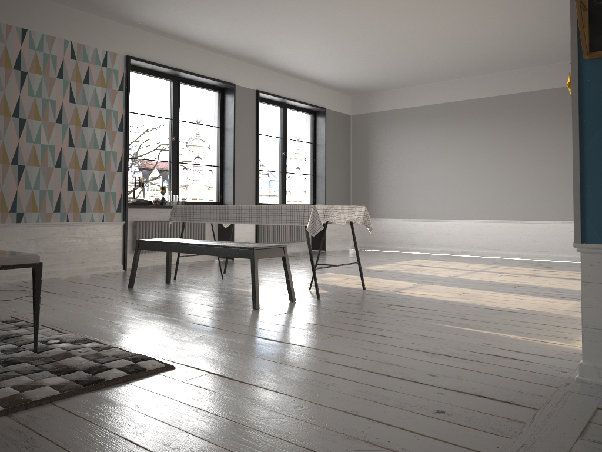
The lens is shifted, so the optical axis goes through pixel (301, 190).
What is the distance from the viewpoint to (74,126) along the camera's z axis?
584 cm

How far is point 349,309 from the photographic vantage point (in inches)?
152

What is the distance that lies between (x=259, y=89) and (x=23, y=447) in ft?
23.1

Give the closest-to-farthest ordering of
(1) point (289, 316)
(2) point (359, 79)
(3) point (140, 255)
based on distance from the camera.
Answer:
1. (1) point (289, 316)
2. (3) point (140, 255)
3. (2) point (359, 79)

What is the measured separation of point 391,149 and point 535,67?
9.05 feet

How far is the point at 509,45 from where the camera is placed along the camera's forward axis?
710 cm

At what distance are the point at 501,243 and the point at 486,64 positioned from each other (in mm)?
2845

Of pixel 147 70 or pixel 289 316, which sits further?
pixel 147 70

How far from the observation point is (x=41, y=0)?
18.3ft

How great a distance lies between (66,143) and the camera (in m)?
5.76

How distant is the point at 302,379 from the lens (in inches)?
89.2

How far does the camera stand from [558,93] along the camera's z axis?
7.91m

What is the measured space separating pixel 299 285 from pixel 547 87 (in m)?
5.42

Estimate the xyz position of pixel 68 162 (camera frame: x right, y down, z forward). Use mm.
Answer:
(-2583, -307, 5778)

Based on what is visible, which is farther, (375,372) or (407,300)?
(407,300)

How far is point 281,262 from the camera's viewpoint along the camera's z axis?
7326mm

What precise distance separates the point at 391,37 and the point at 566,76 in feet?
9.94

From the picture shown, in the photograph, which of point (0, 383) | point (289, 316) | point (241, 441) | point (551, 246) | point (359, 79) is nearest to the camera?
point (241, 441)

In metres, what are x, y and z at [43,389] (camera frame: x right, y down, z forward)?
(-1.02, 0.79, 2.06)

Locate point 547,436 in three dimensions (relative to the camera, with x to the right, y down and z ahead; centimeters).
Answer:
(80, 80, 169)

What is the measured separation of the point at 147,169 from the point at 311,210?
40.5 metres

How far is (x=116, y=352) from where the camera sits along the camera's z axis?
8.47 feet

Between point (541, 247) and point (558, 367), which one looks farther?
point (541, 247)
